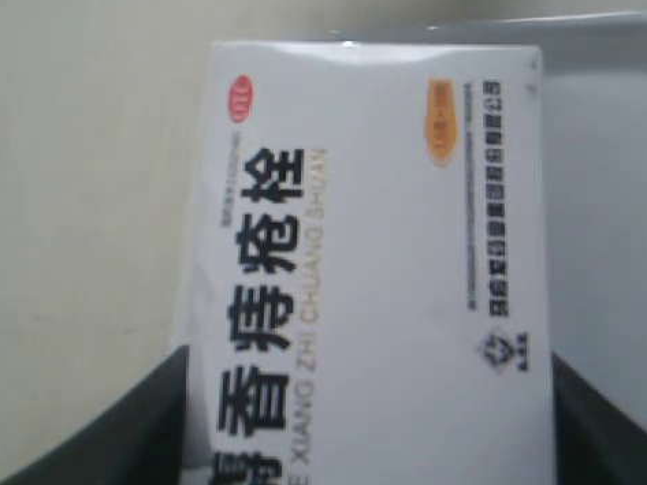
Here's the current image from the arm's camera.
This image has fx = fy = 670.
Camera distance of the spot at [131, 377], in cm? 24
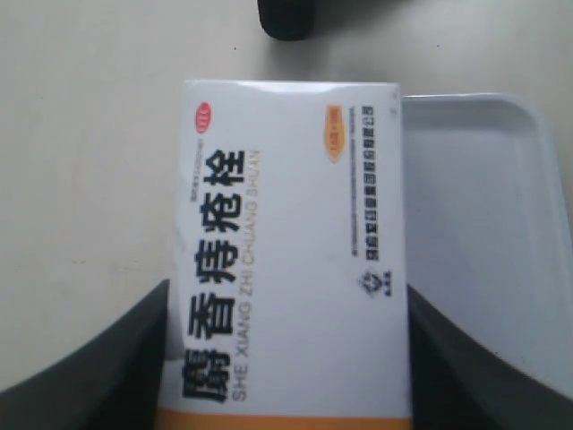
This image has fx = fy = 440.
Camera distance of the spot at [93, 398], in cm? 6
